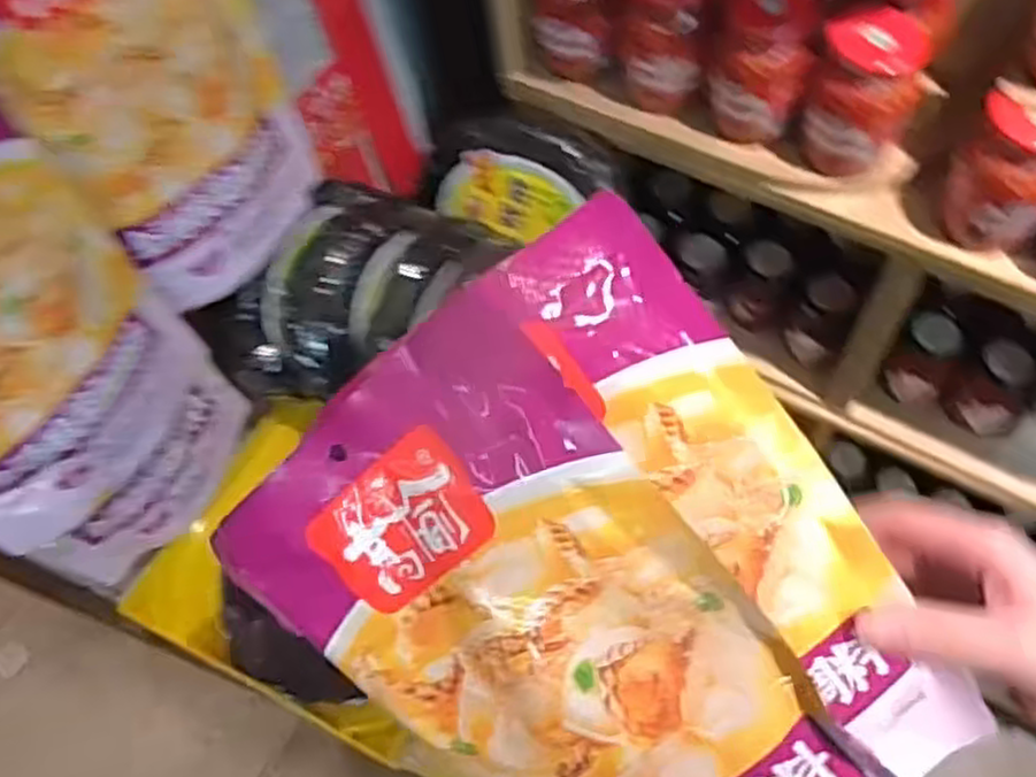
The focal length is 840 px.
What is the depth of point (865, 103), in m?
0.622
